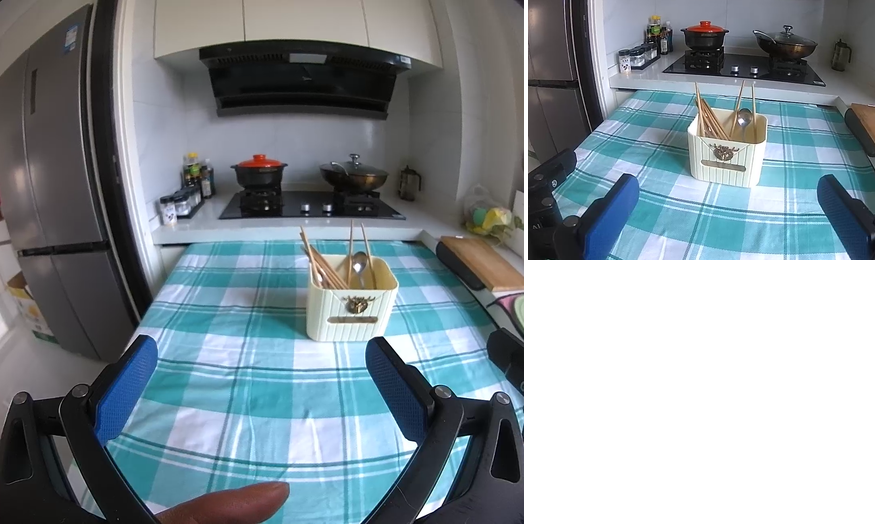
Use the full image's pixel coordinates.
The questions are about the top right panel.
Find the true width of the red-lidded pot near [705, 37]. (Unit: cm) 22.3 centimeters
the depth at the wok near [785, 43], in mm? 924 millimeters
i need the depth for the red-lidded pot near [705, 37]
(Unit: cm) 101.8 centimeters
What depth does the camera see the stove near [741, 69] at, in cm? 103.7 centimeters
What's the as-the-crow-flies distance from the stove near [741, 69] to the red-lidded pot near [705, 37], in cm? 24.4 centimeters
